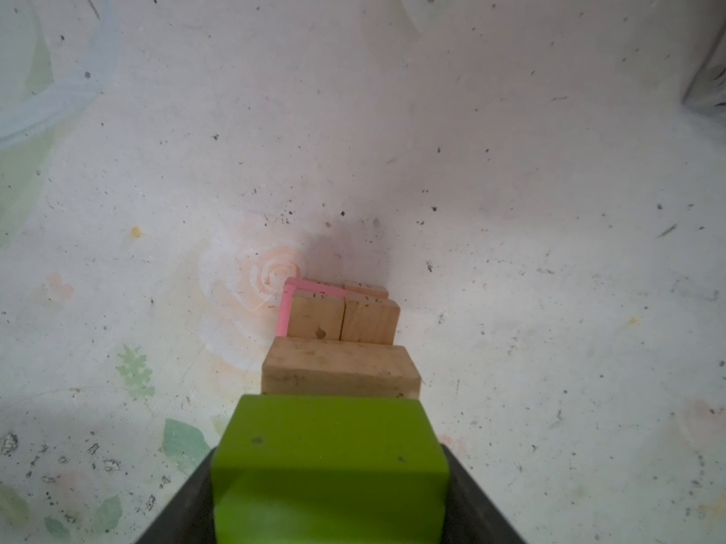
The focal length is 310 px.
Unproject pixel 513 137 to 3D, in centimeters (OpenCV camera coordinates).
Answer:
(7.9, -6.7, 17.9)

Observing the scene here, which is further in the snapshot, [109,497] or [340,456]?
[109,497]

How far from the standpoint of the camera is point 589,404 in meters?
0.208

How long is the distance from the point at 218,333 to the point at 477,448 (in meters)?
0.181

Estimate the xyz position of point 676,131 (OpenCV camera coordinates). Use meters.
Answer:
(0.163, -0.069, 0.187)

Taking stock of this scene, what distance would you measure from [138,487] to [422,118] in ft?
0.936

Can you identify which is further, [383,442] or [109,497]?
[109,497]

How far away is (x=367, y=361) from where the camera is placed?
12.3 cm

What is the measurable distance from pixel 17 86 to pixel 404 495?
25.4 centimetres

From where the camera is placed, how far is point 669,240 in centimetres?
19.6

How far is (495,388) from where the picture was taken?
0.658 feet

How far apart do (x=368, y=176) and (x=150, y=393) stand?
0.185 meters

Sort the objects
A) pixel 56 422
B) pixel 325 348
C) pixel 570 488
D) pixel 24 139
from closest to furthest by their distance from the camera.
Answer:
pixel 325 348 < pixel 24 139 < pixel 56 422 < pixel 570 488

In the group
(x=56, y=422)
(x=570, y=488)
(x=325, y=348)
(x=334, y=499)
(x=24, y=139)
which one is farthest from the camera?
(x=570, y=488)

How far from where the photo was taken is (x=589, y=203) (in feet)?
0.618

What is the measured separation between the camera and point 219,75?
6.24 inches

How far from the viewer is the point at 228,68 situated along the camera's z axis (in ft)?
0.520

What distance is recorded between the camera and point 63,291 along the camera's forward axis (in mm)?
165

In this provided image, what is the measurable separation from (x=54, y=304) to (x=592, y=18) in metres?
0.330

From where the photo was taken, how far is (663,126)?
0.609ft

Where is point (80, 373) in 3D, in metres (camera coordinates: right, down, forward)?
(-0.181, 0.060, 0.173)

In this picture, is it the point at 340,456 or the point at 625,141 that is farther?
the point at 625,141

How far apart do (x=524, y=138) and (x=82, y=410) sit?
30.9 centimetres
